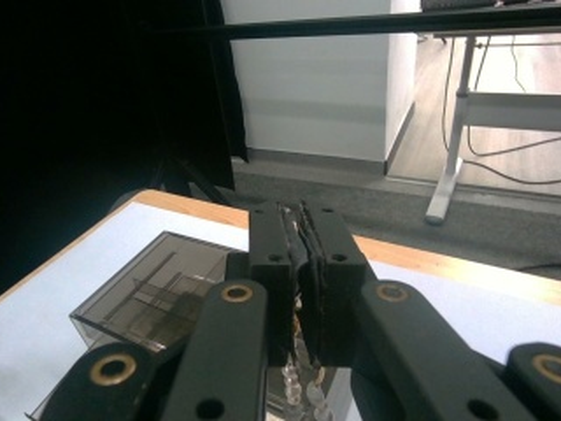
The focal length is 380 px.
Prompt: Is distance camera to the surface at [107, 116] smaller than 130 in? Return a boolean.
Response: true

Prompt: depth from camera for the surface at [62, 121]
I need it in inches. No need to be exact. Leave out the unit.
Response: 50

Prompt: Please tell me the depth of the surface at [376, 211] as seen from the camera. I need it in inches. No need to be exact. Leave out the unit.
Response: 63

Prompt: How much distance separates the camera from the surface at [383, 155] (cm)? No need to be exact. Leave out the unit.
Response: 178

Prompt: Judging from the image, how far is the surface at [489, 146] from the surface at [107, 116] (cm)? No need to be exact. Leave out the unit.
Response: 177

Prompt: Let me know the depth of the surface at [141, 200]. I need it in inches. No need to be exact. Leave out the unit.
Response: 27

